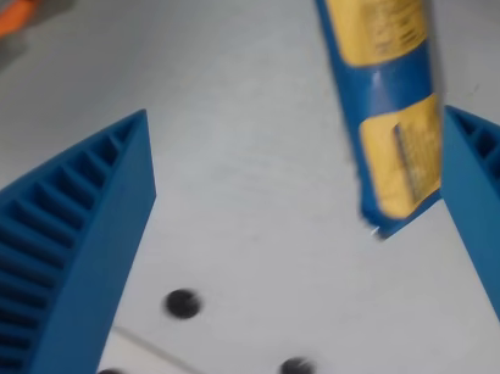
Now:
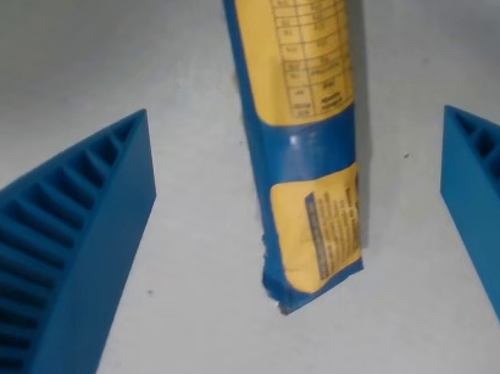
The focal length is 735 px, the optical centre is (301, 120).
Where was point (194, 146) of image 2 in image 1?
[286, 99]
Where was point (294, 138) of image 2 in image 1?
[378, 74]
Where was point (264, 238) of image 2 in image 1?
[357, 173]
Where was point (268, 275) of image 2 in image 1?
[365, 208]
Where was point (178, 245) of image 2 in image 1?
[280, 192]
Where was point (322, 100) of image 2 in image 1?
[400, 37]
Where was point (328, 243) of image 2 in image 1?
[416, 169]
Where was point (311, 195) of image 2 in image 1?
[397, 126]
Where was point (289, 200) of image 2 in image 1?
[378, 133]
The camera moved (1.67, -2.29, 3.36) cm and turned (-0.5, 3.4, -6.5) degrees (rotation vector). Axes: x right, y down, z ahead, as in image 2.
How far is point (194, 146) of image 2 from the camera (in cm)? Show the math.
Match in image 1: (286, 99)
Lens distortion: small
Without the rotation = (286, 99) rotated by (0.5, -3.4, 6.5) degrees = (245, 88)
Disparity in y = 88 - 146 = -58 px
Pixels from centre = 88 - 120 = -32 px
Depth = (focal length · move down - pixels from centre · move ahead) / disparity = (735 · (-2.29) - (-32) · 3.36) / (-58) = (-1683.15 - (-107.52)) / (-58) = -1575.63 / (-58) = 27.2 cm
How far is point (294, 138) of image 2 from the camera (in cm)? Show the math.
Match in image 1: (378, 74)
Lens distortion: small
Without the rotation = (378, 74) rotated by (0.5, -3.4, 6.5) degrees = (339, 74)
Disparity in y = 74 - 138 = -64 px
Pixels from centre = 74 - 120 = -46 px
Depth = (focal length · move down - pixels from centre · move ahead) / disparity = (735 · (-2.29) - (-46) · 3.36) / (-64) = (-1683.15 - (-154.56)) / (-64) = -1528.59 / (-64) = 23.9 cm
